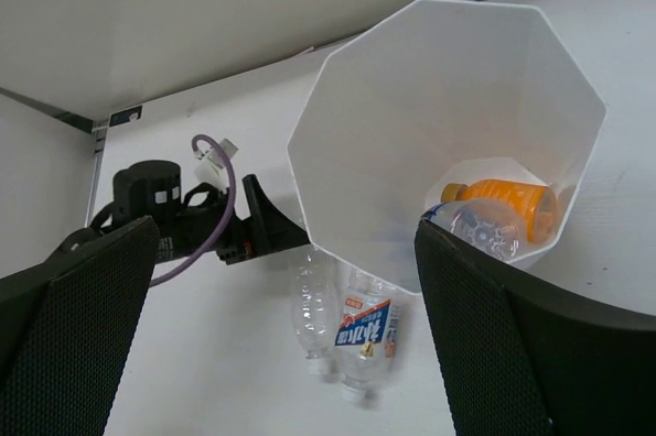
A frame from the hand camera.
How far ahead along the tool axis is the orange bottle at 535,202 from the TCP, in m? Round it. 0.18 meters
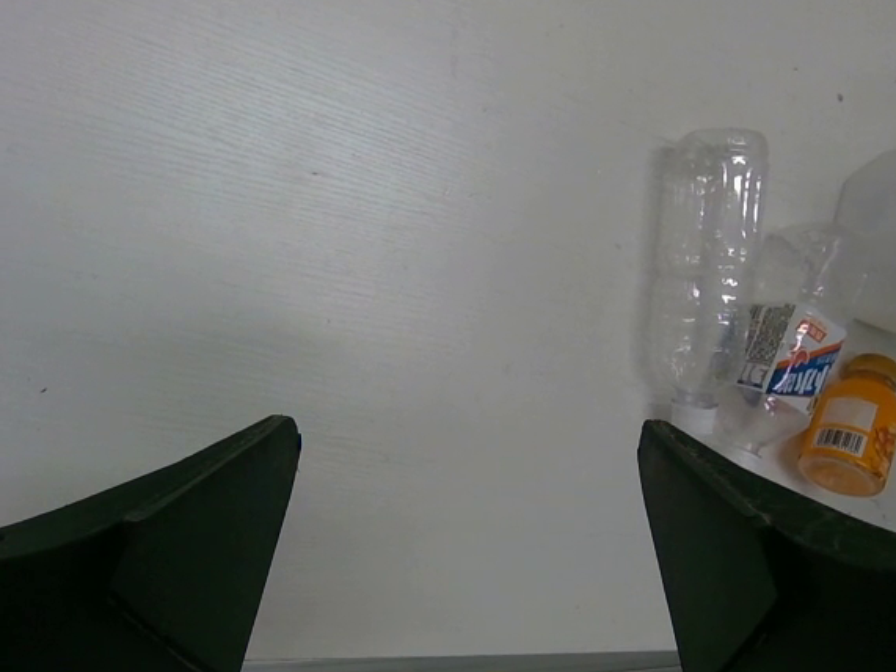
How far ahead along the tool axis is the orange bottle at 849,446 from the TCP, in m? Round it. 0.17 meters
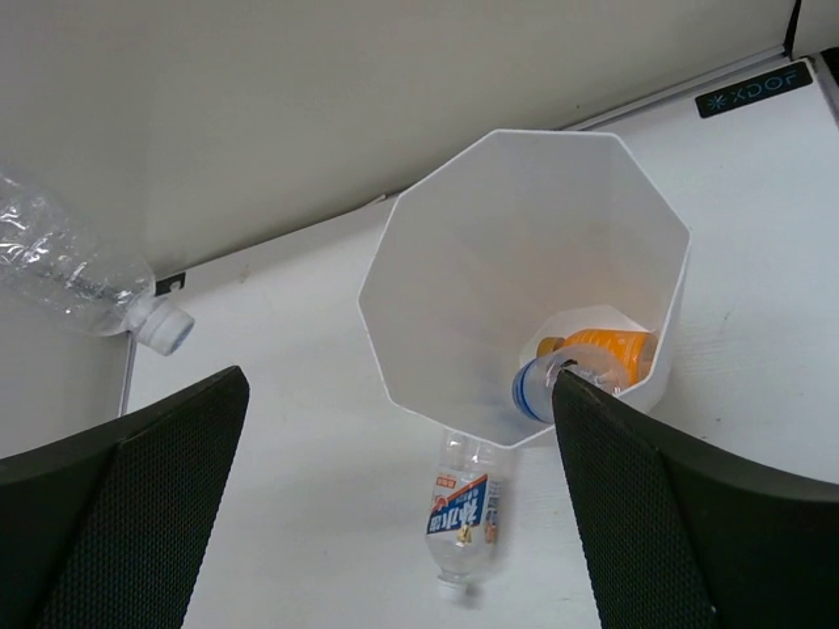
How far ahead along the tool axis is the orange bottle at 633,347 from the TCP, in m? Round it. 0.21 meters
